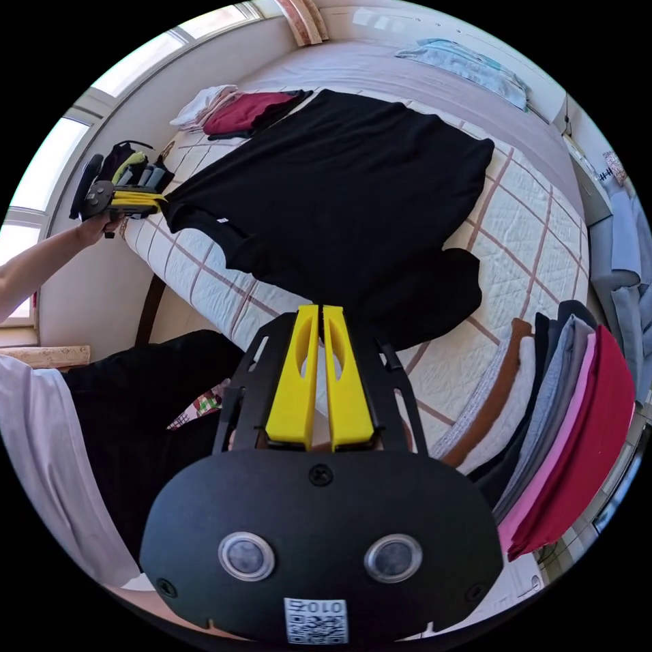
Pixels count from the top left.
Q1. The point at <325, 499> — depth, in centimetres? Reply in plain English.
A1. The depth of the point at <325, 499> is 3.8 cm.

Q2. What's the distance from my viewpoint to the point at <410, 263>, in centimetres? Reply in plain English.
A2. From the viewpoint of this photo, the point at <410, 263> is 27.7 cm away.

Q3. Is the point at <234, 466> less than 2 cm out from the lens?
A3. No.

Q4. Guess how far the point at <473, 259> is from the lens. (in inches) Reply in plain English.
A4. From the lens, the point at <473, 259> is about 11.0 in away.

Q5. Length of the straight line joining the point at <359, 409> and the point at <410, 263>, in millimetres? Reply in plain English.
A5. The point at <359, 409> and the point at <410, 263> are 274 mm apart.

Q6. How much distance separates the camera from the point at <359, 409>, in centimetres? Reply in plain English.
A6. The point at <359, 409> sits 6.7 cm from the camera.

